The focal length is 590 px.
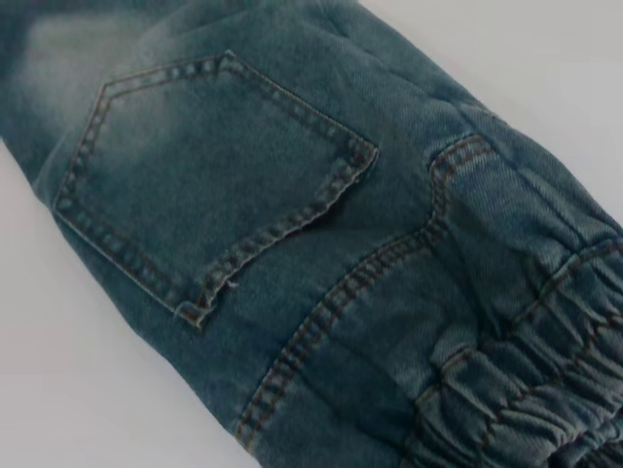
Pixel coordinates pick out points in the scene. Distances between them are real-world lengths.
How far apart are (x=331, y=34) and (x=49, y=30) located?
168mm

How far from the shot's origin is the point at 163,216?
0.28 m

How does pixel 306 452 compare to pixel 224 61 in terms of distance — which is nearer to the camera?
pixel 306 452

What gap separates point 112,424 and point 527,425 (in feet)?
0.56

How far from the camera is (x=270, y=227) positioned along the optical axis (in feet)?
0.85

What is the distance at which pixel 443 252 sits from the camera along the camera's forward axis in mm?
241

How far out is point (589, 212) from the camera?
0.729 ft

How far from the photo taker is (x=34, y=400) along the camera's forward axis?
26.9 cm

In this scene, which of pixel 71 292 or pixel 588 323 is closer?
pixel 588 323

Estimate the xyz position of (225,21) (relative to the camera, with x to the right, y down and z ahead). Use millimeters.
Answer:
(-50, -114, 316)

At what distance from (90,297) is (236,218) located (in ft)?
0.28

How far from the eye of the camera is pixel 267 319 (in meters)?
0.24

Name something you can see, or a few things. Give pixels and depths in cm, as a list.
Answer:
- ruffled waist (545, 370): 21.0 cm
- pocket (209, 186): 27.7 cm

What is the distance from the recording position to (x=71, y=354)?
0.28 meters

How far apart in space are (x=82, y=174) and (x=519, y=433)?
0.759ft

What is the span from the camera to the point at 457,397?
0.688 ft

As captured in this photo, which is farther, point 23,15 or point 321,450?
point 23,15

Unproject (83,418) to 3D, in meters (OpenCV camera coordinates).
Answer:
(-0.103, 0.080, 0.261)
